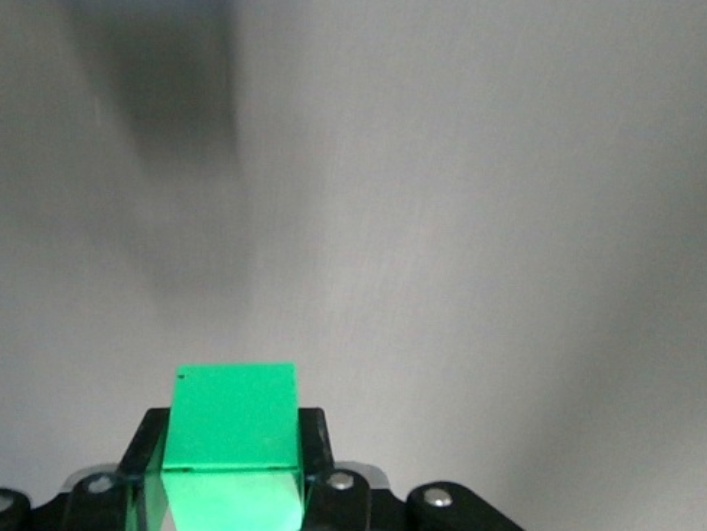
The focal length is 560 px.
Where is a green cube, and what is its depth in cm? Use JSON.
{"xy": [230, 471], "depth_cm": 13.1}
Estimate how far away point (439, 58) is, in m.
0.18
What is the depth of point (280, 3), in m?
0.17
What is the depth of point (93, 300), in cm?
25.4
